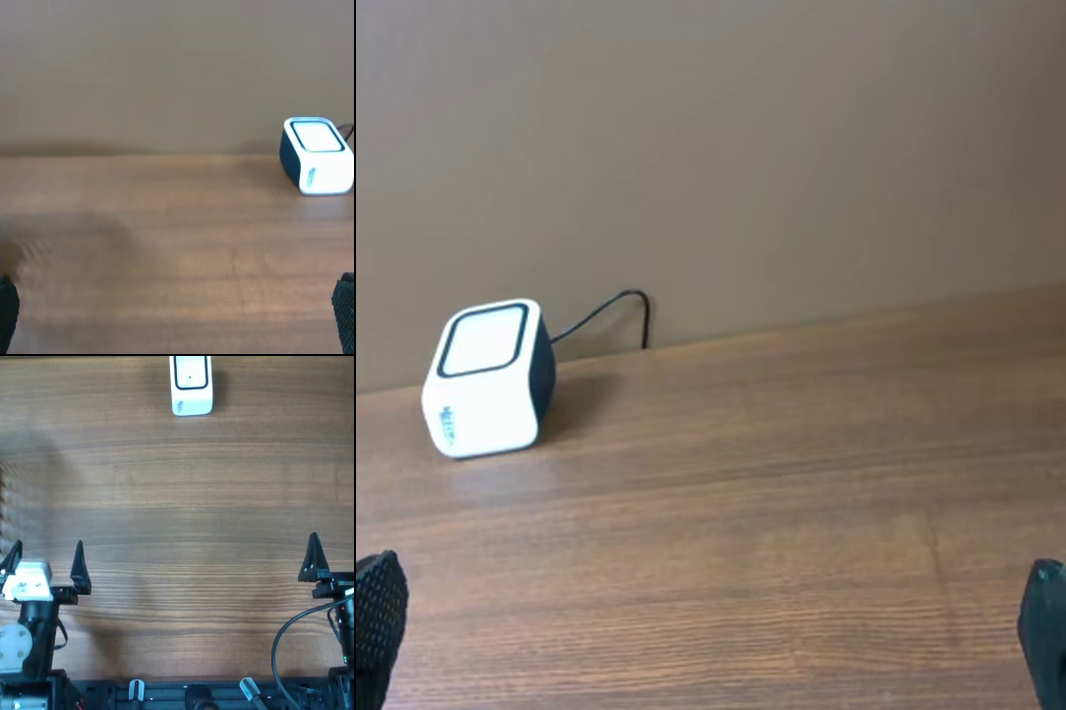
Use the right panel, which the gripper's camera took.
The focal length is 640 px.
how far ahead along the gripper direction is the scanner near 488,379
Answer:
37.3 cm more.
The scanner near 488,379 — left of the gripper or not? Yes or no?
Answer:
yes
